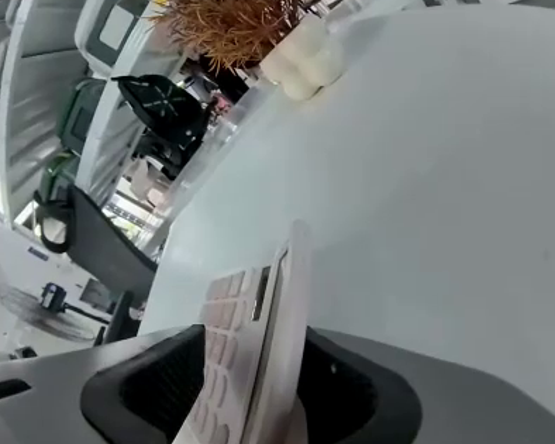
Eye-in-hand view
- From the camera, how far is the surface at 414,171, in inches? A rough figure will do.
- Somewhere near 4 in.
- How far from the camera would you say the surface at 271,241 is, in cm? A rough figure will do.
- Depth: 18 cm.
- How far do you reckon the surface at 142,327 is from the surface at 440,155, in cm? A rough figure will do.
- Best guess: 47 cm.
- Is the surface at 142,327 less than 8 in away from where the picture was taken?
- no
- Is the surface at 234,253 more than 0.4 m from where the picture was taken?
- no
